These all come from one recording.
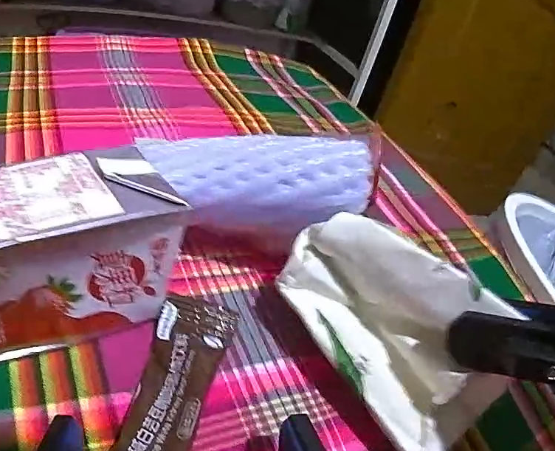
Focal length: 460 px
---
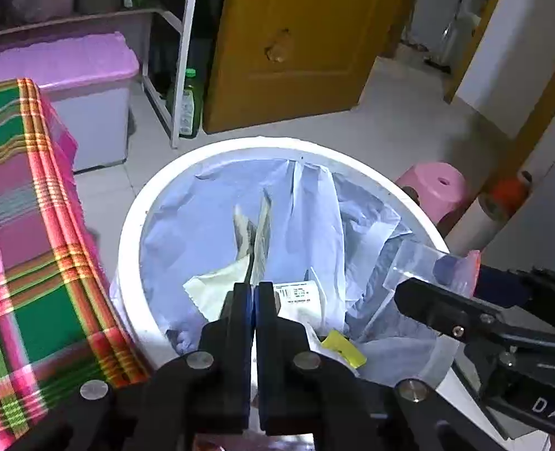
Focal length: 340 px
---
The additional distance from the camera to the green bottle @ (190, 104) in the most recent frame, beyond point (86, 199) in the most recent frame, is 168 millimeters.
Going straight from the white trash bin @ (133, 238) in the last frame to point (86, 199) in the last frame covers 770 millimeters.
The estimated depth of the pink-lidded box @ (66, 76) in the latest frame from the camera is 632 millimeters.
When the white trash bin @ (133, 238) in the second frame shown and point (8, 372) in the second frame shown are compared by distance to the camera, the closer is point (8, 372) in the second frame shown.
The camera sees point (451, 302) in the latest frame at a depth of 132 millimeters.
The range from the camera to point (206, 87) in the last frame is 1044 millimeters.
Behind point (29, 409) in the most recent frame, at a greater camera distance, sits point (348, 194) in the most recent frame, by 200 millimeters.
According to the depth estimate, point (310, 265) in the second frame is 358 millimeters from the camera.
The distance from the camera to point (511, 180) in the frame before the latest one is 1607 millimeters.
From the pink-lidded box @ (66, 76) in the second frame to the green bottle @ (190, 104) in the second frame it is 428 millimeters.
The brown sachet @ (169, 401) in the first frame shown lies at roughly 127 millimeters from the camera.
